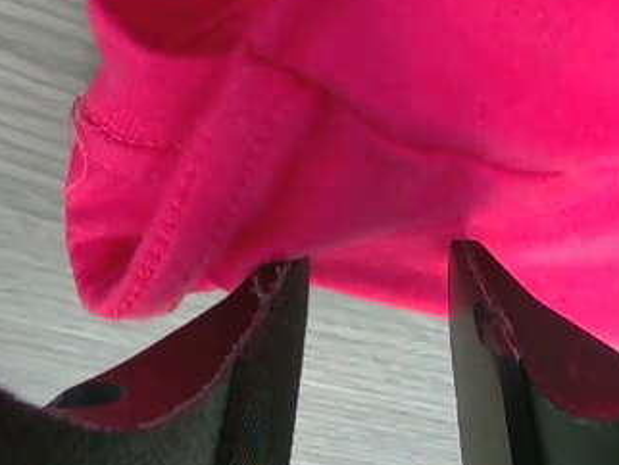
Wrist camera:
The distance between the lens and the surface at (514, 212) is 0.145 metres.
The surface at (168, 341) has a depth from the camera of 0.096 metres.
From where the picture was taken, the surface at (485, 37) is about 0.124 metres away.
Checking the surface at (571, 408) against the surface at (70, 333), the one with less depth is the surface at (571, 408).
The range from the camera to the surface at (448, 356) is 0.177 metres.
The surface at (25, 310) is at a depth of 0.157 metres.
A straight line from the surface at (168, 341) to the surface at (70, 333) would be 0.073 metres long.
